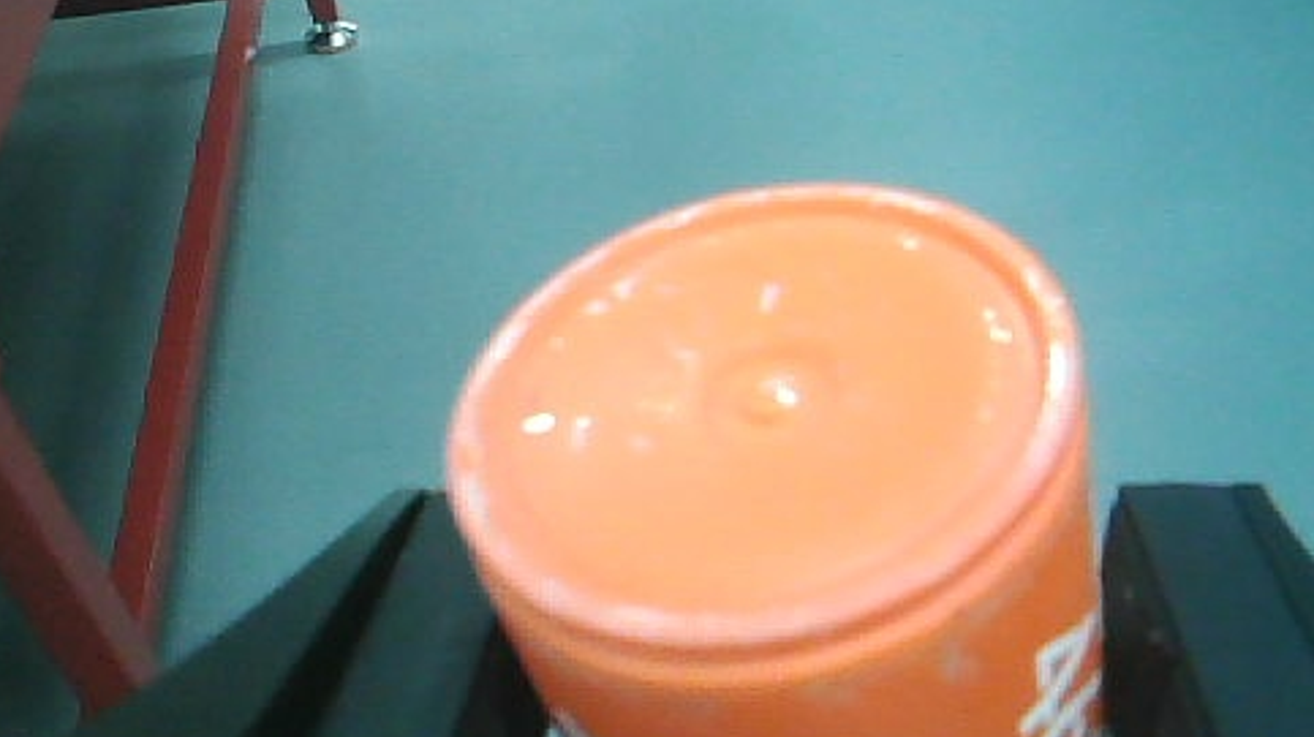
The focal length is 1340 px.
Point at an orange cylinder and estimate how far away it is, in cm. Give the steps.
Location: (771, 412)
Opposite edges: (476, 570), (1095, 535)
Apparent size = √((1095 - 476)² + (570 - 535)²) = 620 px
True size ≈ 4.6 cm
Depth = focal length × true size / apparent size = 1340 × 4.6 / 620 = 9.9 cm
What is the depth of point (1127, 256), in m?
1.720
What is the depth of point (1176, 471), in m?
1.455
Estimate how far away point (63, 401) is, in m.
1.553
